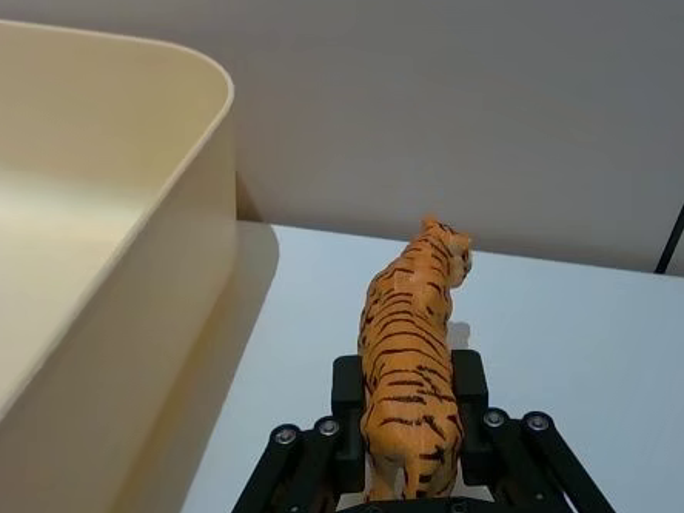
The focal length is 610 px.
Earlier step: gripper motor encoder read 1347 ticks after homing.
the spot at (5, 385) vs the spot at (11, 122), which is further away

the spot at (11, 122)

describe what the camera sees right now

A toy tiger sits between black gripper fingers over a white surface, with a cream-colored bin on the left and a plain grey wall behind.

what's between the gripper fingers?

a toy tiger

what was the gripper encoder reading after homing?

1347 ticks

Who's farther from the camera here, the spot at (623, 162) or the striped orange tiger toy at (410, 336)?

the spot at (623, 162)

